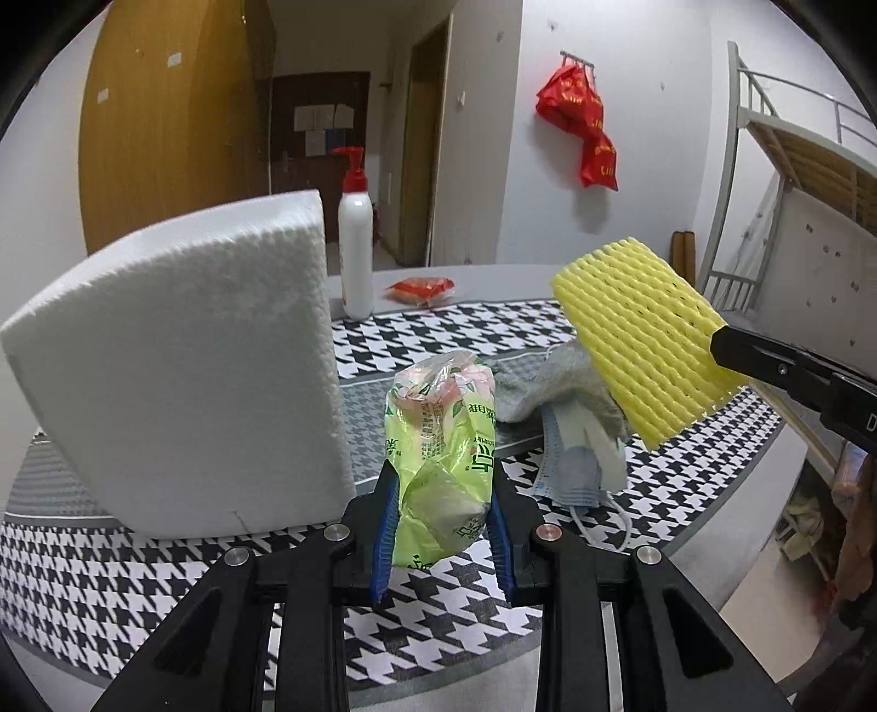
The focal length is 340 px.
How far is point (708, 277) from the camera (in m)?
1.029
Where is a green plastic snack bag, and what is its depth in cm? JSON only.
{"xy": [439, 426], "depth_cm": 12.2}
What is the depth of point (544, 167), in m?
1.211
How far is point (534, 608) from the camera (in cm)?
14.9
